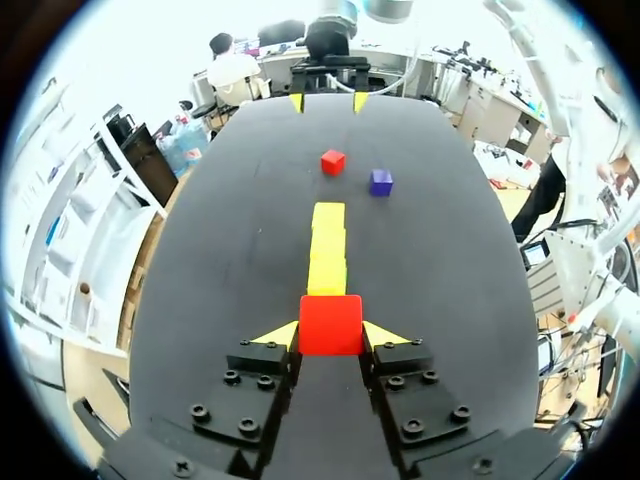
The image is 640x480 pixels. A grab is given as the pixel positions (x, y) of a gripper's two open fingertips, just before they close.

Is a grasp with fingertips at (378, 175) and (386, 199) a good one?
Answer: Yes

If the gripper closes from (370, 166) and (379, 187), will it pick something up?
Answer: No

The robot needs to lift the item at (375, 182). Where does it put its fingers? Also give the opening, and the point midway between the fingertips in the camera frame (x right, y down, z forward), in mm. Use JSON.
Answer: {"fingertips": [[364, 186], [395, 187]], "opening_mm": 53, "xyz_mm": [84, -97, 337]}

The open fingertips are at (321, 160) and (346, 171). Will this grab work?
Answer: Yes

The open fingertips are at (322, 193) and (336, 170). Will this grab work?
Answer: No

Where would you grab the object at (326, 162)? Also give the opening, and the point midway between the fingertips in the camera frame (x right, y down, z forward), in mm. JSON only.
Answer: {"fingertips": [[318, 157], [355, 169]], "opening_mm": 78, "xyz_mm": [12, -151, 370]}

